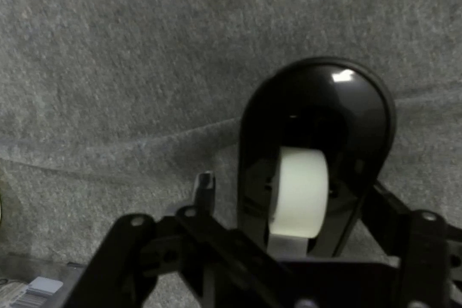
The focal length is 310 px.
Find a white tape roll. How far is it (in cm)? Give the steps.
Location: (300, 180)
Opposite edges: (295, 236), (303, 148)
Span in pixels = sqrt((303 - 295)**2 + (236 - 148)**2) = 88 px
Physical span ~ 4.2 cm
Distance = focal length * physical span / span in pixels = 310 * 4.2 / 88 = 14.8 cm
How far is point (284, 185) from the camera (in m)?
0.139
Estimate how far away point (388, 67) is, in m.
0.183
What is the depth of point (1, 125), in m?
0.202
